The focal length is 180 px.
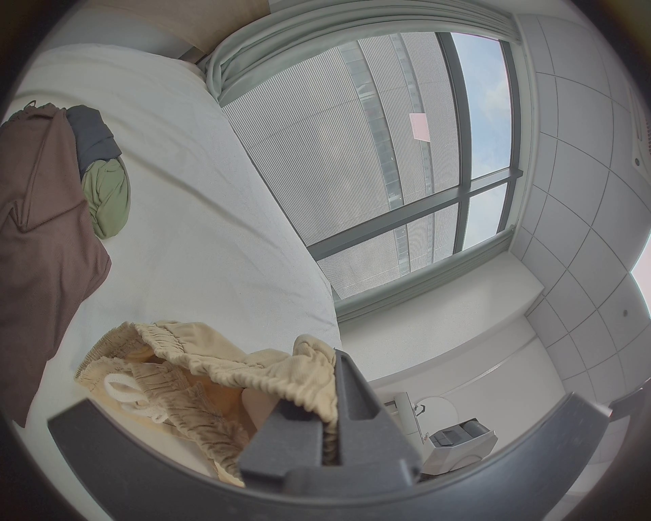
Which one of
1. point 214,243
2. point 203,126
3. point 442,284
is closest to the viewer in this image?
point 214,243

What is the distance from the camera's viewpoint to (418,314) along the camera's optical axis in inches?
74.47

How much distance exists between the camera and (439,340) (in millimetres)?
1631

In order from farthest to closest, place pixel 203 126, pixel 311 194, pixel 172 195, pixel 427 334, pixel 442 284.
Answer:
pixel 442 284
pixel 427 334
pixel 311 194
pixel 203 126
pixel 172 195

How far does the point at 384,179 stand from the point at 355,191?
25.5cm

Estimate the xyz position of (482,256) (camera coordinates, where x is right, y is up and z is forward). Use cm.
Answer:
(202.9, 5.4, 179.1)

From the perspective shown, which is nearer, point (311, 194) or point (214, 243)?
point (214, 243)

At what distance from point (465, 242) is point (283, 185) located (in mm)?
2124

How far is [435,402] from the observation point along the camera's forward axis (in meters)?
1.669

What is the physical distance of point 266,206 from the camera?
0.910m

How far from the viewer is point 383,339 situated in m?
1.880

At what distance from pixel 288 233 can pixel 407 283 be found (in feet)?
4.606

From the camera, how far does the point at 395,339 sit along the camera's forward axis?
183.0 centimetres

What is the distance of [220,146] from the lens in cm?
60.0

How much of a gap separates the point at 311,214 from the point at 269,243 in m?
0.712

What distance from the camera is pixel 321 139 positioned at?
1.022 metres

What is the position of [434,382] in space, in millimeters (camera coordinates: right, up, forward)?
(1444, -1608, 1793)

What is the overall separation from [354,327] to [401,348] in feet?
2.034

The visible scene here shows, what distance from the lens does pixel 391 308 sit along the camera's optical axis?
2063 mm

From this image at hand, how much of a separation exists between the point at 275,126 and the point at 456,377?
3264 millimetres

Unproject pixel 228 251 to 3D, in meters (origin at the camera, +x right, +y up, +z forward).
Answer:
(-0.279, 0.026, 0.468)

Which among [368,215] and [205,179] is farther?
[368,215]

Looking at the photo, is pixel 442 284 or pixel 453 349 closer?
pixel 453 349
